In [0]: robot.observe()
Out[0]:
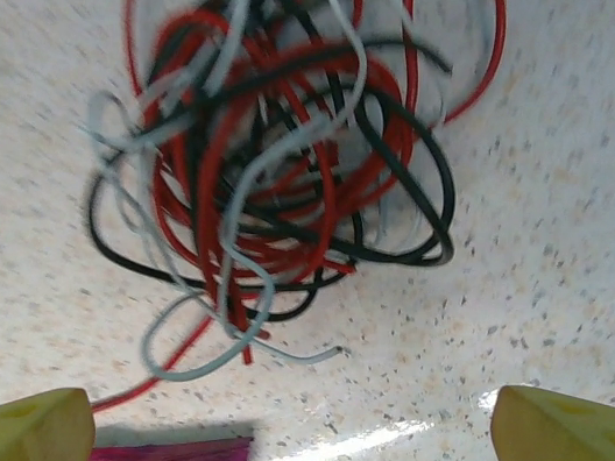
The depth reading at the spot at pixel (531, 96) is 16.8 cm.
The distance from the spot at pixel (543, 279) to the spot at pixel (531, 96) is 6.6 cm.
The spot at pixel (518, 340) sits 16.7 cm from the camera.
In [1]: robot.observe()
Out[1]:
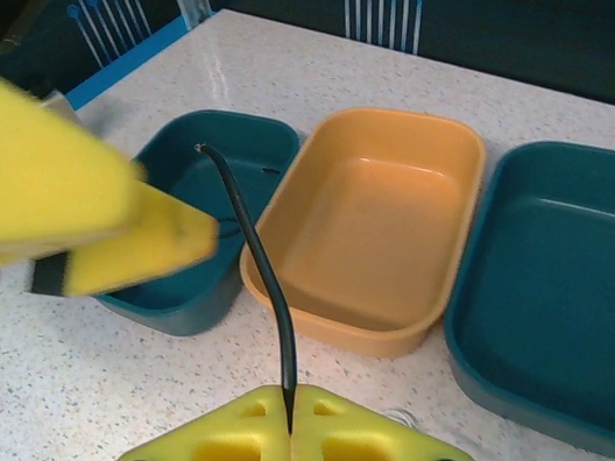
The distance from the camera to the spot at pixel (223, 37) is 73.8 cm.
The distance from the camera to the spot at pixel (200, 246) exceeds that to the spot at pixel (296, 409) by 9.7 cm.
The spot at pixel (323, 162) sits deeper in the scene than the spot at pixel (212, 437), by 41.0 cm.
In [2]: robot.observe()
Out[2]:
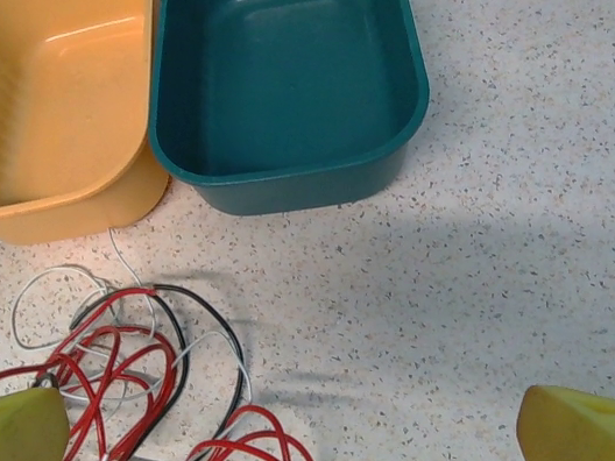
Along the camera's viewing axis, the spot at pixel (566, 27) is 34.6 cm out.
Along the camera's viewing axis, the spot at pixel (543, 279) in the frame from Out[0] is 16.7 cm out.
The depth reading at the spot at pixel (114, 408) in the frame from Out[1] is 36.6 cm.
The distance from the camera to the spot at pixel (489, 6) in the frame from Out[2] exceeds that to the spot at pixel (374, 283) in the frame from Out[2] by 8.9 cm.
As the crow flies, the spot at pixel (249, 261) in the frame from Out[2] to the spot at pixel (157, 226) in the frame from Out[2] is 7.4 cm.
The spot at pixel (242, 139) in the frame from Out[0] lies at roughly 17.2 cm from the camera.
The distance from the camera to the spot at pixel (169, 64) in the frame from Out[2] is 30.5 cm.
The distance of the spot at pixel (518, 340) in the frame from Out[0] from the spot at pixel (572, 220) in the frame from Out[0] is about 4.7 cm.
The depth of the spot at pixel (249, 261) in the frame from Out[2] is 29.4 cm.
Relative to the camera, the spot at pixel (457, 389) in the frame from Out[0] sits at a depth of 17.0 cm.
